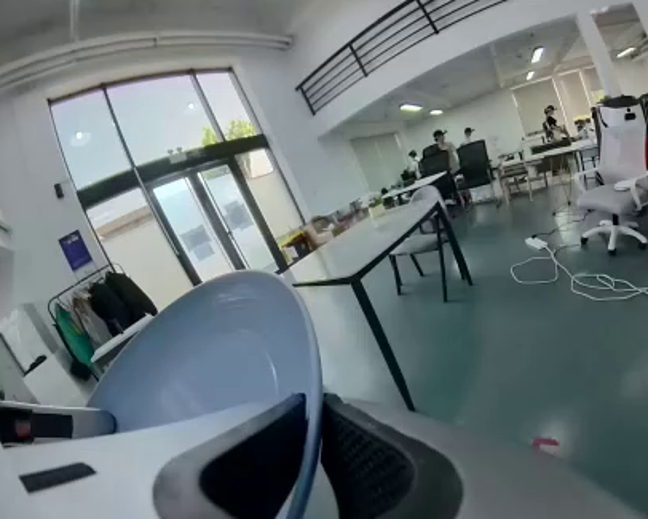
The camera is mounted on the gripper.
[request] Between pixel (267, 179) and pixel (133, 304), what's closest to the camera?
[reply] Pixel (133, 304).
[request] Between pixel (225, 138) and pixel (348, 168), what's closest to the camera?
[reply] Pixel (225, 138).
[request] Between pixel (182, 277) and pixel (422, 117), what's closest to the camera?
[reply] Pixel (182, 277).
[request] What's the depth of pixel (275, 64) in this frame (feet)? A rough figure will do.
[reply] About 15 feet.
